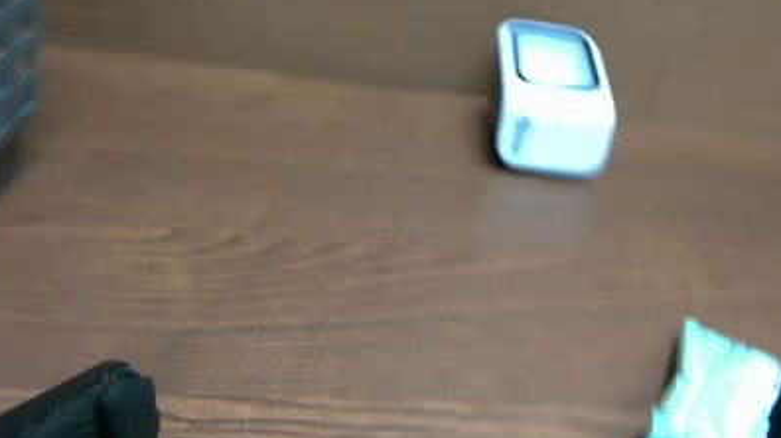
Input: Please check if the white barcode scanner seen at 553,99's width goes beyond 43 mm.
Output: yep
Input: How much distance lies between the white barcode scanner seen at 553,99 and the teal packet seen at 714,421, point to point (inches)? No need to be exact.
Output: 11 in
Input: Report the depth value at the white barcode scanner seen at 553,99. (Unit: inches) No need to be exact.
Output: 19 in
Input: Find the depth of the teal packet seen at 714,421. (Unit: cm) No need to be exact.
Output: 28 cm
